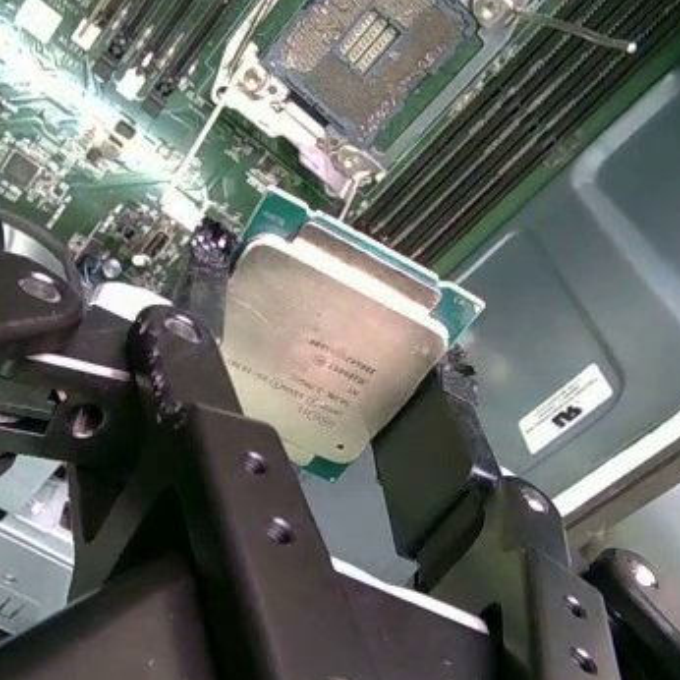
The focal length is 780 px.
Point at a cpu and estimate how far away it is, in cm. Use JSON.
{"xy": [333, 342], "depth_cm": 14.3}
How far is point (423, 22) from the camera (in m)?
0.269
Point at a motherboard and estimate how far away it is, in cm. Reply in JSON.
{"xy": [63, 65], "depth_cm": 28.2}
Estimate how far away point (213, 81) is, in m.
0.284
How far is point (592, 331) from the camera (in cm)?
24.1
